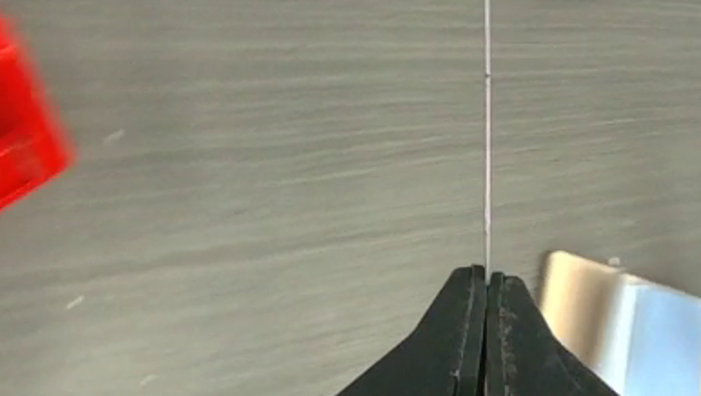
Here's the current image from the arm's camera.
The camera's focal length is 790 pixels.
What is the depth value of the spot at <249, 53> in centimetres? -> ~40cm
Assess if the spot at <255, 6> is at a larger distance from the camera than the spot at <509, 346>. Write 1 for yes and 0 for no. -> 1
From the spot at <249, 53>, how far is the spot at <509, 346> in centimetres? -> ~32cm
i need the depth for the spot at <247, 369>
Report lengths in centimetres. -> ~39cm
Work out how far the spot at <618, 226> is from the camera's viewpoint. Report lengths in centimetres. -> ~50cm
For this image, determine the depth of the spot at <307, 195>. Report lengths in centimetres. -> ~41cm
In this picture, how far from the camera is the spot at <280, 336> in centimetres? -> ~39cm
